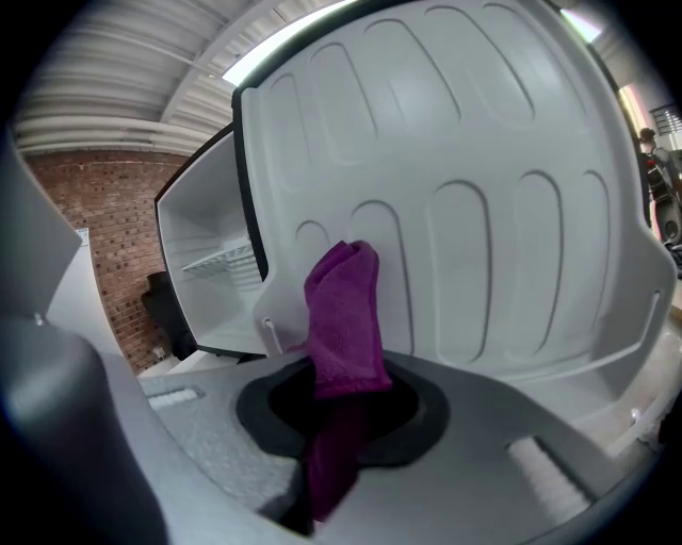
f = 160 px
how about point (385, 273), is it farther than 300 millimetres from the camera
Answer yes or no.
No.
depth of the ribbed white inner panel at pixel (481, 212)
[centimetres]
Roughly 8.4 centimetres.
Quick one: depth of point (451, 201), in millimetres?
Roughly 91 millimetres.
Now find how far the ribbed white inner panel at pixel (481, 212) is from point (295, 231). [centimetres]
Roughly 15.1 centimetres.
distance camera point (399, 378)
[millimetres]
Roughly 64 millimetres.
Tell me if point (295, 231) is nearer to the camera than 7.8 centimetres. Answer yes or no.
No.
